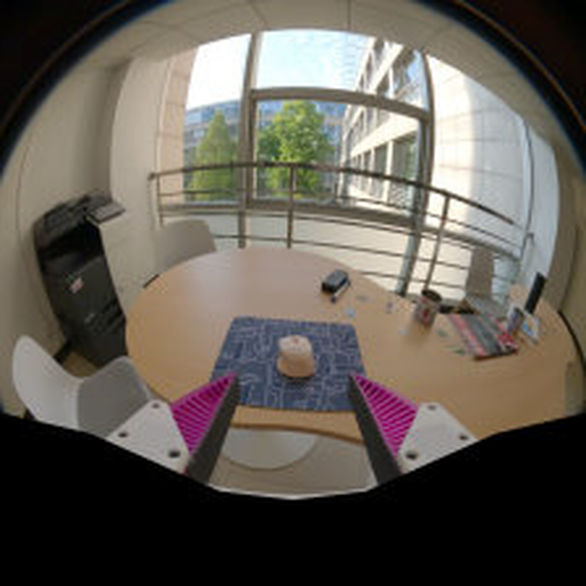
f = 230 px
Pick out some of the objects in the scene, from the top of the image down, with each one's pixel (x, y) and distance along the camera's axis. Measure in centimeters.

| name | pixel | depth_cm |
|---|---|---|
| white cabinet | [116, 234] | 103.5 |
| white chair | [179, 241] | 118.5 |
| white chair | [477, 296] | 131.4 |
| patterned mug | [427, 304] | 54.7 |
| blue patterned mouse pad | [249, 349] | 47.5 |
| white computer mouse | [294, 359] | 41.3 |

